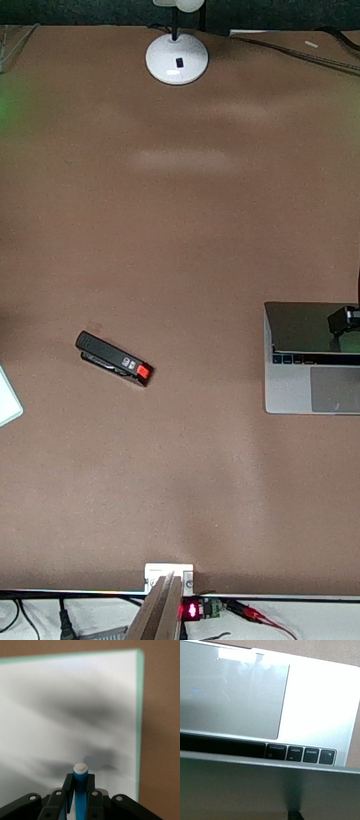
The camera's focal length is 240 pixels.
**distance from point (279, 801) to the lid located at (218, 793)?**
About 0.036 m

**Measure how far point (283, 743) and point (250, 711) are from each other.**
About 0.051 m

**Tell me the distance from the viewpoint to point (294, 727).**
About 0.262 m

**what is distance of the lid located at (218, 793) to the camera**
About 0.122 m

**What's farther from the viewpoint: point (279, 801) or point (250, 711)?**
Point (250, 711)

**Using depth, how far is point (315, 819) from point (270, 711)?**
About 0.116 m

**Pick the nearer of point (315, 819) and point (270, 711).**
Point (315, 819)

